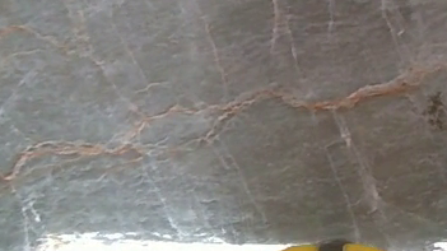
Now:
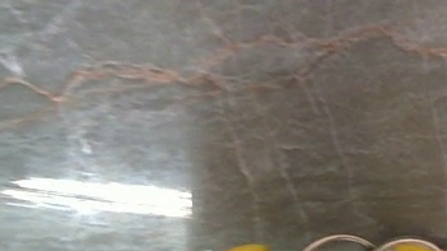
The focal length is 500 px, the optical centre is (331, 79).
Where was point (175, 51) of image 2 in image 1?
[100, 127]
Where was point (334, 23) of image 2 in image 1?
[230, 90]
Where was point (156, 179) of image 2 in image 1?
[98, 238]
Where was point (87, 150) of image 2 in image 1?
[37, 219]
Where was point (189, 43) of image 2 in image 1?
[111, 120]
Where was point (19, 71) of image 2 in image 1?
out of view
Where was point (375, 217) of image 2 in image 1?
out of view
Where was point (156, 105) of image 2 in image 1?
[90, 174]
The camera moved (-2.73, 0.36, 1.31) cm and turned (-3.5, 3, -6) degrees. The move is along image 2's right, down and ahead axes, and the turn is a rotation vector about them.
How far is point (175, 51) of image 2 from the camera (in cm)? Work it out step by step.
Match in image 1: (100, 127)
Lens distortion: small
Corrected for the turn = (100, 127) rotated by (3.5, -3, 6) degrees = (66, 71)
Shift in x = 66 - 175 = -109 px
Pixels from centre = 66 - 331 = -265 px
Depth = (focal length * move right - pixels from centre * move ahead) / shift = (500 * (-2.73) - (-265) * 1.31) / (-109) = (-1365 - (-347.15)) / (-109) = -1017.85 / (-109) = 9.3 cm
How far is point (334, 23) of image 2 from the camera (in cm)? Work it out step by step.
Match in image 1: (230, 90)
Lens distortion: small
Corrected for the turn = (230, 90) rotated by (3.5, -3, 6) degrees = (203, 47)
Shift in x = 203 - 334 = -131 px
Pixels from centre = 203 - 331 = -128 px
Depth = (focal length * move right - pixels from centre * move ahead) / shift = (500 * (-2.73) - (-128) * 1.31) / (-131) = (-1365 - (-167.68)) / (-131) = -1197.32 / (-131) = 9.1 cm
